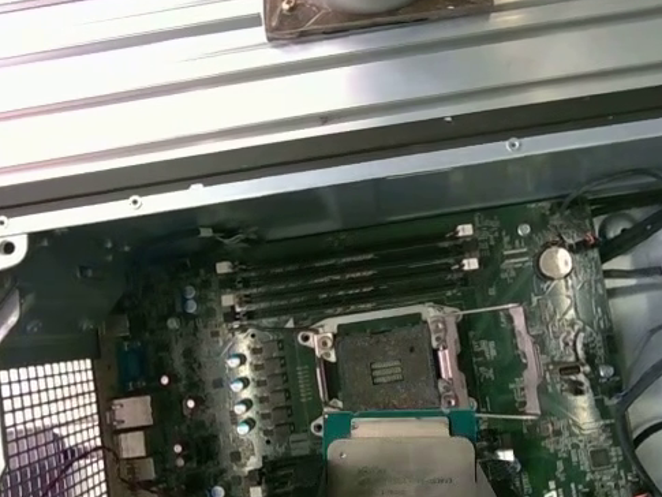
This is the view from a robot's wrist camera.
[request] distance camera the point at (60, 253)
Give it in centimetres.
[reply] Around 24.8 centimetres
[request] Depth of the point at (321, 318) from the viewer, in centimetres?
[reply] Around 33.8 centimetres
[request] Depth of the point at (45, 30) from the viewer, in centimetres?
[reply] Around 40.6 centimetres
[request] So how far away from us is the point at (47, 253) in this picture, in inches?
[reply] Around 9.4 inches
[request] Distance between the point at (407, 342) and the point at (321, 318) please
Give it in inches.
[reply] Around 2.2 inches
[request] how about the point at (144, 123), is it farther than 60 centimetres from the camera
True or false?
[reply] False
